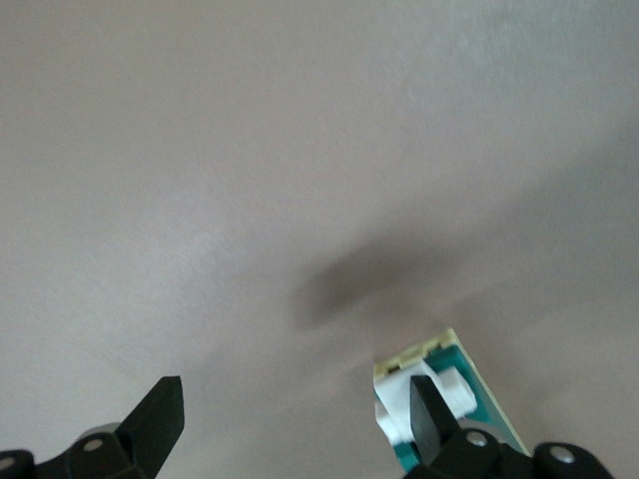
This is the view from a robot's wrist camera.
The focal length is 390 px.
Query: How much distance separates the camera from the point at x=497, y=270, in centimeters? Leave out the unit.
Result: 17.7
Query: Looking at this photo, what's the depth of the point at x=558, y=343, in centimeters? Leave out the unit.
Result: 17.9
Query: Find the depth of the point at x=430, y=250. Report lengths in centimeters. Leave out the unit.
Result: 18.1
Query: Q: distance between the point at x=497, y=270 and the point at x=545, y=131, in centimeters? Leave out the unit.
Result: 6.4
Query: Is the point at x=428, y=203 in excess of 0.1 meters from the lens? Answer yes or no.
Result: yes
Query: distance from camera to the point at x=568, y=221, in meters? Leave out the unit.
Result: 0.168
